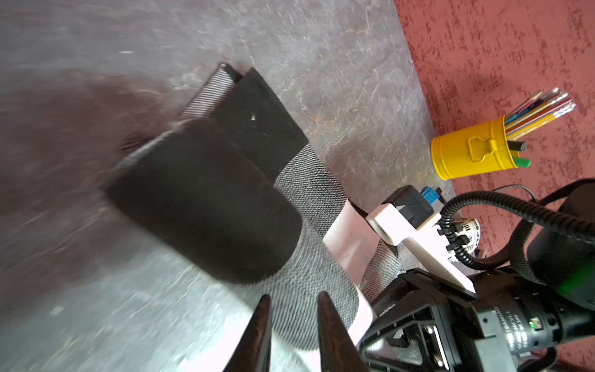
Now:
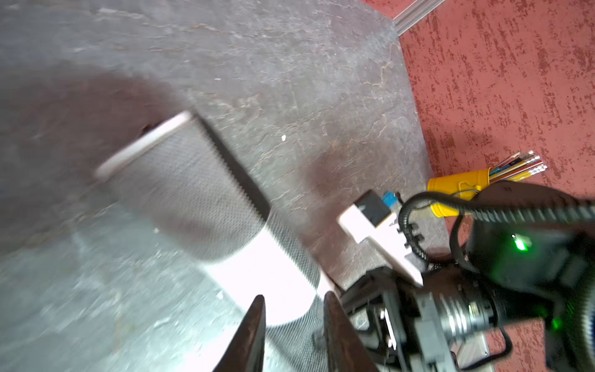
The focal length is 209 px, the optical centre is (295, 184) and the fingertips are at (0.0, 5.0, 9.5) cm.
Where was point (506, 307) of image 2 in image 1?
[574, 322]
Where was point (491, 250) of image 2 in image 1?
[567, 265]
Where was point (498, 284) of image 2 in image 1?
[573, 301]
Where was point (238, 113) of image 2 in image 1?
[170, 101]
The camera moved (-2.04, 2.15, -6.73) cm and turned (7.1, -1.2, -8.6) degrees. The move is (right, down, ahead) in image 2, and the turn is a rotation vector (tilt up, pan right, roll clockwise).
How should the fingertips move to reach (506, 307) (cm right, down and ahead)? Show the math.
Same point in image 1: (574, 322)
Lens distortion: small
Corrected for the turn = (574, 322) rotated by (-7.1, 1.2, 8.6) degrees = (590, 417)
Shift in y = 417 − 307 = 110 px
Pixels from centre = 417 − 184 = 233 px
Depth = (focal length × move down − pixels from centre × move ahead) ÷ shift = (209 × 2.15 − 233 × (-6.73)) ÷ 110 = (449.35 − (-1568.09)) ÷ 110 = 2017.44 ÷ 110 = 18.3 cm
Right of the camera ≈ 18.6 cm
Down from the camera ≈ 10.1 cm
Offset = (right, down, depth) − fingertips = (18.6, 10.1, 18.3) − (0.0, 5.0, 9.5) = (18.6, 5.1, 8.8) cm
If I closed now, would that point be between the fingertips? no
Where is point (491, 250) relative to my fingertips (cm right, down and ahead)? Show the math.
Same point in image 1: (567, 265)
Lens distortion: small
Corrected for the turn = (567, 265) rotated by (-7.1, 1.2, 8.6) degrees = (581, 345)
Shift in y = 345 − 250 = 95 px
Pixels from centre = 345 − 184 = 161 px
Depth = (focal length × move down − pixels from centre × move ahead) ÷ shift = (209 × 2.15 − 161 × (-6.73)) ÷ 95 = (449.35 − (-1083.53)) ÷ 95 = 1532.88 ÷ 95 = 16.1 cm
Right of the camera ≈ 15.2 cm
Down from the camera ≈ 4.8 cm
Offset = (right, down, depth) − fingertips = (15.2, 4.8, 16.1) − (0.0, 5.0, 9.5) = (15.2, -0.2, 6.6) cm
If I closed now, would that point be between the fingertips? no
